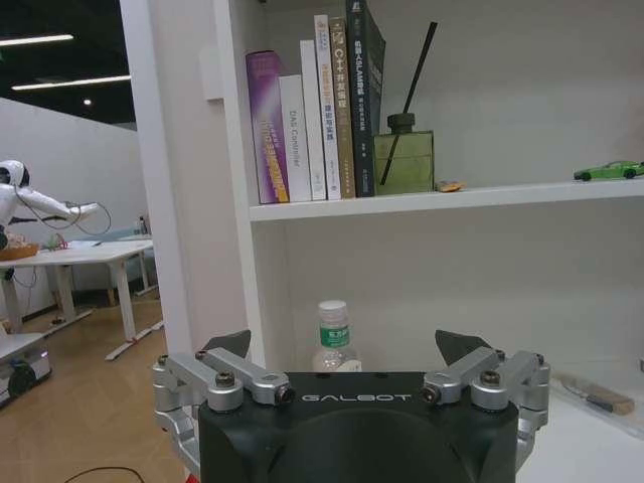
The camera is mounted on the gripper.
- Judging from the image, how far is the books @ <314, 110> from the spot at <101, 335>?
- 345.0 centimeters
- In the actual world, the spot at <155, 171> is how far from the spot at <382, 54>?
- 46.3 centimeters
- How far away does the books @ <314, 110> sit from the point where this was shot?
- 52.8 centimeters
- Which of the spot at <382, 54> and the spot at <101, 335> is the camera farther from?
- the spot at <101, 335>
